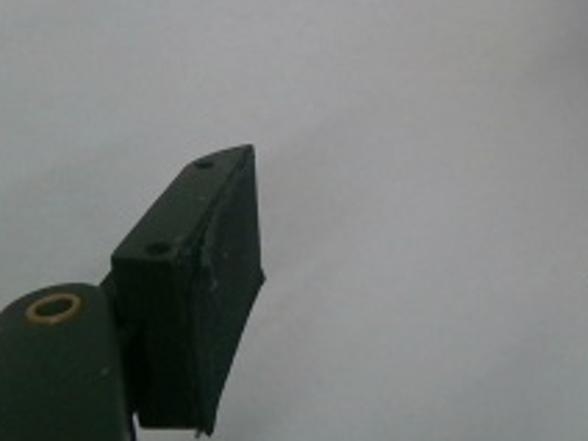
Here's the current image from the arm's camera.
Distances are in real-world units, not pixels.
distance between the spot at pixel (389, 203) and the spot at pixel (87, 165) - 88mm.
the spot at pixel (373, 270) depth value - 178mm.
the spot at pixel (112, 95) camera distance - 176mm.
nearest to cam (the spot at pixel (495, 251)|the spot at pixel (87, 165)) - The spot at pixel (87, 165).
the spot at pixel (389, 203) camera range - 189mm.
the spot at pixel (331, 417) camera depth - 157mm.
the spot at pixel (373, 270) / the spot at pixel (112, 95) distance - 90mm.
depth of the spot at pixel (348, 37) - 212mm.
